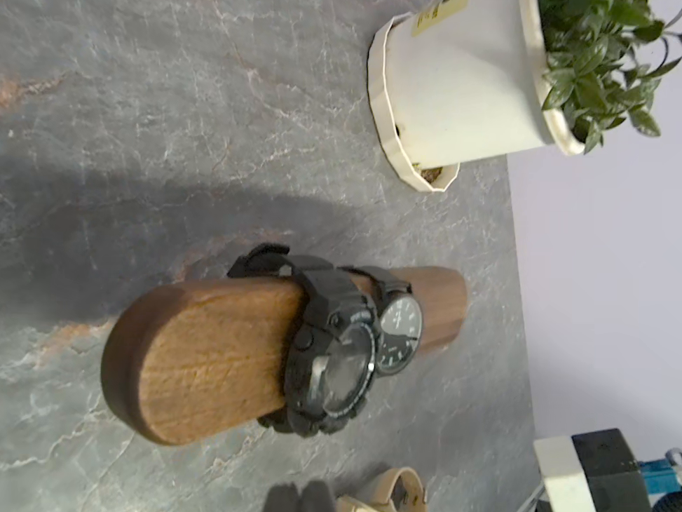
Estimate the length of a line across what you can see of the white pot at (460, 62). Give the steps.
True size ~ 13.9 cm
Edge pixels: (369, 87), (545, 48)
Size in pixels = sqrt((545 - 369)**2 + (87 - 48)**2) = 180 px
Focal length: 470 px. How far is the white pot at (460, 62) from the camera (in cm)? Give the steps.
Distance = focal length * true size / size in pixels = 470 * 13.9 / 180 = 36.3 cm
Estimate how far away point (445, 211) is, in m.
0.526
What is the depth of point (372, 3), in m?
0.454
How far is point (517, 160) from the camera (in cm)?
73.8
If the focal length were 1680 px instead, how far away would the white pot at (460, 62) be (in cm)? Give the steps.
Distance = focal length * true size / size in pixels = 1680 * 13.9 / 180 = 129.7 cm
